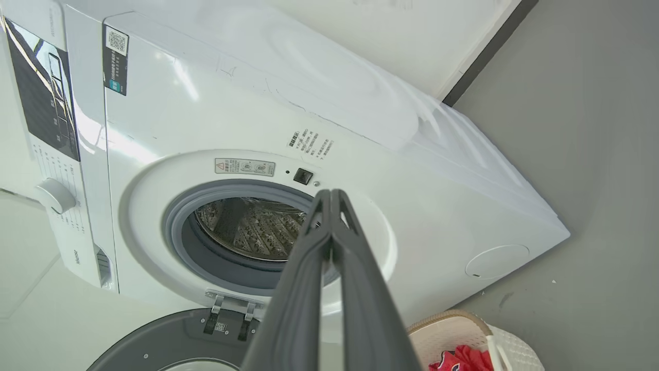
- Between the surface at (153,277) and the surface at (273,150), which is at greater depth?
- The surface at (153,277)
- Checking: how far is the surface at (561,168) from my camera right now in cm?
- Approx. 49.4 centimetres
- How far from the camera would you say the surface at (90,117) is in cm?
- Approx. 28.7 centimetres
